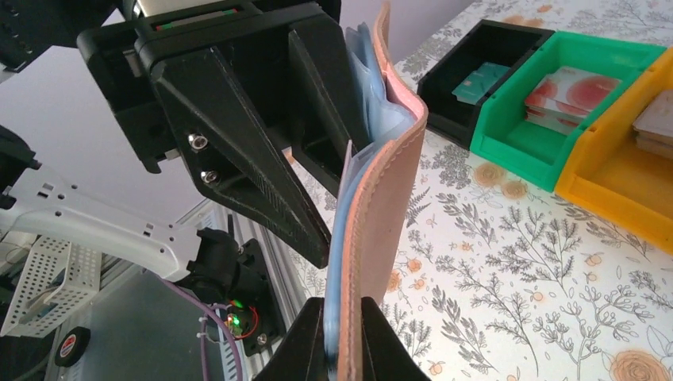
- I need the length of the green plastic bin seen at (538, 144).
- Roughly 18.7 centimetres
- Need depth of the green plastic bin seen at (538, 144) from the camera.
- Roughly 45.3 centimetres
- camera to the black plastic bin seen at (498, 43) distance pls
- Roughly 51.4 centimetres
